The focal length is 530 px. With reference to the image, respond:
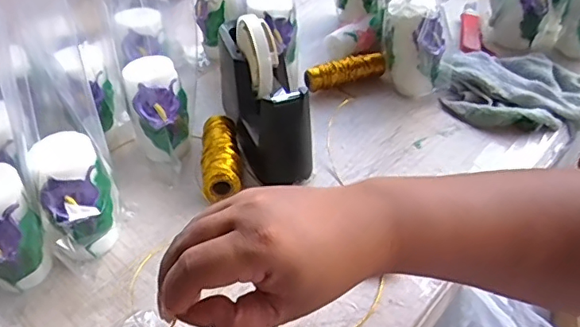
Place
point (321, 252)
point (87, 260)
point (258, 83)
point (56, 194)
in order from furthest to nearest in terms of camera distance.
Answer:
point (258, 83)
point (87, 260)
point (56, 194)
point (321, 252)

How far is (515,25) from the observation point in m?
0.70

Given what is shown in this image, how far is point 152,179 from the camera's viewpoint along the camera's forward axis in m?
0.56

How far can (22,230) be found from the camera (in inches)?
16.04

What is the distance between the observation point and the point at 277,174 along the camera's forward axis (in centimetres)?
52.9

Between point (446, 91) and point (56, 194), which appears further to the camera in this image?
point (446, 91)

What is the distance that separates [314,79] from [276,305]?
1.374 feet

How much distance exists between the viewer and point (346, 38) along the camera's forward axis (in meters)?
0.69

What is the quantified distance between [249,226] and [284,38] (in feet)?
1.40

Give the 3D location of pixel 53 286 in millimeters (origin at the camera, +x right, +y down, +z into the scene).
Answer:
(-207, 107, 449)

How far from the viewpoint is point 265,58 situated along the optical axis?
517 millimetres

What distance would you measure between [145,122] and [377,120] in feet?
0.86

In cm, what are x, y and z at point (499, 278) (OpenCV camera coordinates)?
(12.2, 6.7, 32.5)

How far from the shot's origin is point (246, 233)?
24.9 cm

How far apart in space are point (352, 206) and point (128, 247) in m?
0.28

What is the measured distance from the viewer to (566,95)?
2.010 ft

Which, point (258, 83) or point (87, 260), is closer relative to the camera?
point (87, 260)

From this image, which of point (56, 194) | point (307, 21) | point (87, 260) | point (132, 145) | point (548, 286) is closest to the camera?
point (548, 286)

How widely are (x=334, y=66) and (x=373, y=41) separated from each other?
84 millimetres

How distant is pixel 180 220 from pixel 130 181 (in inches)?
3.53

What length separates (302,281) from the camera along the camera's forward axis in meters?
0.26

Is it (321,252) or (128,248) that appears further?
(128,248)

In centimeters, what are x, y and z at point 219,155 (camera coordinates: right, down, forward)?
(-7.2, -0.8, 52.8)
